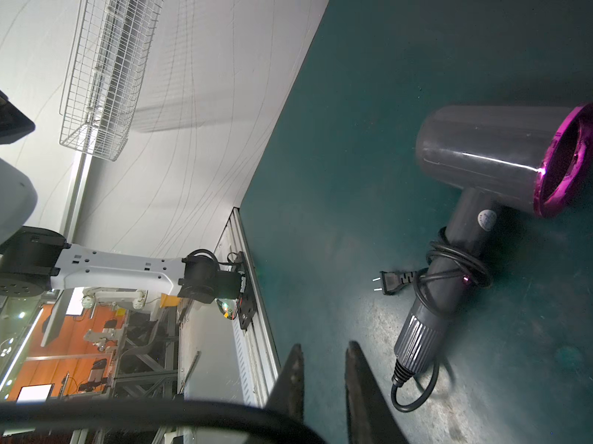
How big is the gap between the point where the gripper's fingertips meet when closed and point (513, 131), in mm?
198

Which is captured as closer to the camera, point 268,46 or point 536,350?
point 536,350

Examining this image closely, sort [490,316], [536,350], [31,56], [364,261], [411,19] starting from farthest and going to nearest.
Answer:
[31,56], [411,19], [364,261], [490,316], [536,350]

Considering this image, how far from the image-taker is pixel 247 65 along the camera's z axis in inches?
27.00

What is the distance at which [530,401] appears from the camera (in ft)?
0.576

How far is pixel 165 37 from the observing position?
24.08 inches

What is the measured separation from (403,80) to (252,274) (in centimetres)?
50.4

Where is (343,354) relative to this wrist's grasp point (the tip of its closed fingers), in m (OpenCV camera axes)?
(0.056, 0.120, 0.244)

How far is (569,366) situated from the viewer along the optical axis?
0.533 feet

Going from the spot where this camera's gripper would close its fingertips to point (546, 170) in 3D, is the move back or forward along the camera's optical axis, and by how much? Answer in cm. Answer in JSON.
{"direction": "forward", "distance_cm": 5.4}

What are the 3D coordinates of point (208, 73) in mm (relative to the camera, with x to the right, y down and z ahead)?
(-227, -365, 673)

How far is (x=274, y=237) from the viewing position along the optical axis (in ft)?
1.965

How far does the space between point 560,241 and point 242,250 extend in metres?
0.670

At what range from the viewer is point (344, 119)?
471 millimetres

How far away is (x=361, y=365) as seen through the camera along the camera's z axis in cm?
8.1

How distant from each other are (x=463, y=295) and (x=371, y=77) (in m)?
0.378

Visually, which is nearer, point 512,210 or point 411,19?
point 512,210

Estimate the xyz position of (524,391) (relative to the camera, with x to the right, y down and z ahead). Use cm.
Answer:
(17.7, 12.3, 18.0)

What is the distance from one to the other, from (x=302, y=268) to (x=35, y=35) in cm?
69.6

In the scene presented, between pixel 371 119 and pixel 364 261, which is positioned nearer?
pixel 364 261

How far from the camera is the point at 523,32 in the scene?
237 millimetres

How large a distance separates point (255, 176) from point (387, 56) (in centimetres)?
50.8

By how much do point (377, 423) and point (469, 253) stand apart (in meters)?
0.190

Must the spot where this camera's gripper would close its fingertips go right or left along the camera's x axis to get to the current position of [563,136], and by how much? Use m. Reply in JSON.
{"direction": "right", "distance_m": 0.166}

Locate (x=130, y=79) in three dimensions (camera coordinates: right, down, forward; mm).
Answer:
(-379, -308, 613)

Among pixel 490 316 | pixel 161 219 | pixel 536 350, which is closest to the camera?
pixel 536 350

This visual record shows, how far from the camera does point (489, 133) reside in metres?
0.182
